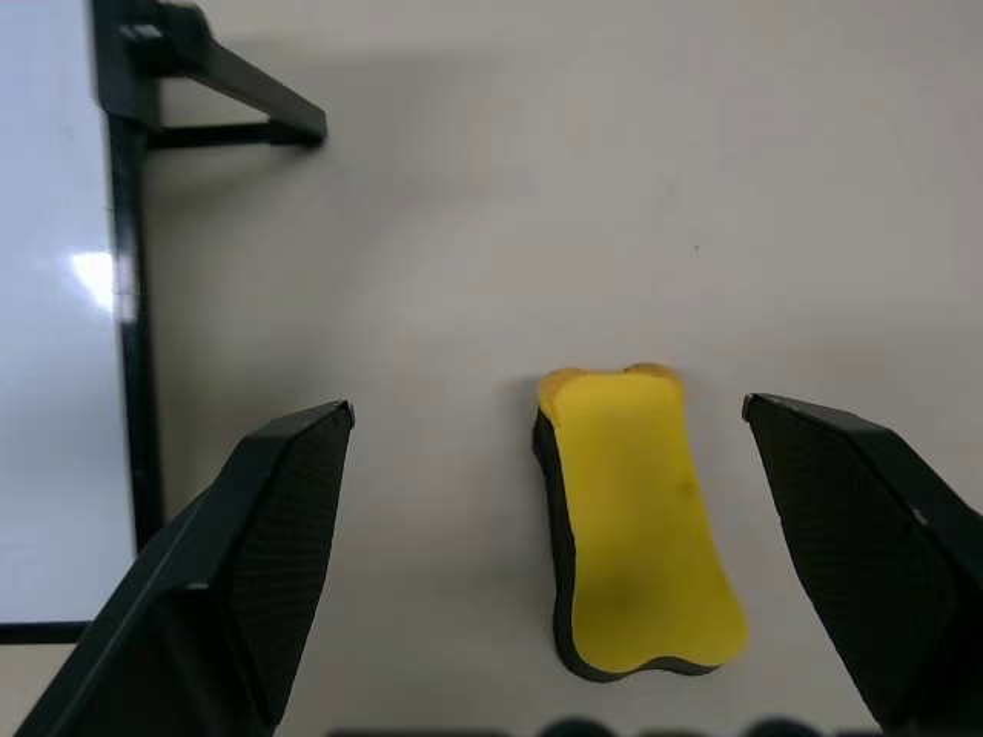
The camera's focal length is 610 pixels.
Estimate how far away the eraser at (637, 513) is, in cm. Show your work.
True size ≈ 7.2 cm
Edge pixels: (621, 371), (655, 668)
Apparent size = √((655 − 621)² + (668 − 371)²) = 299 px
Distance from the camera = focal length × true size ÷ apparent size = 610 × 7.2 ÷ 299 = 14.7 cm
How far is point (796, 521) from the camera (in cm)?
8.8
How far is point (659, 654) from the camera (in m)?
0.137
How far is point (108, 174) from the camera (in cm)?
12.8
